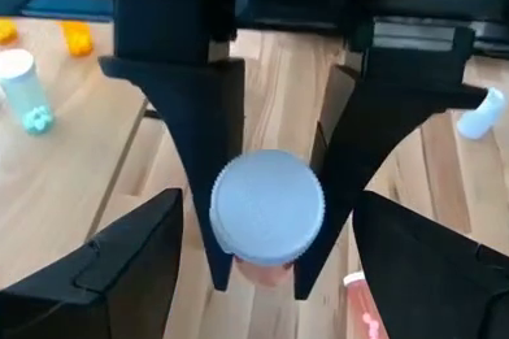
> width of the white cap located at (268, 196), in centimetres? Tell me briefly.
Around 2.5 cm across.
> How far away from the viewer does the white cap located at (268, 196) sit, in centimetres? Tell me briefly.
It's 9.2 cm away.
